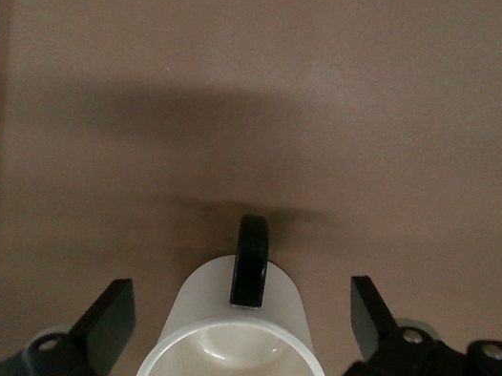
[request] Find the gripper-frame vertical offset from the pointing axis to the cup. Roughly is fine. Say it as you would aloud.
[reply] one inch down
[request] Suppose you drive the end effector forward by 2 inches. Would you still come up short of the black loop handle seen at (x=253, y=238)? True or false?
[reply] false
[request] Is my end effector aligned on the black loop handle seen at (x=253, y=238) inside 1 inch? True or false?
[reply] true
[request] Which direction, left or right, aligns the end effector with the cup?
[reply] left
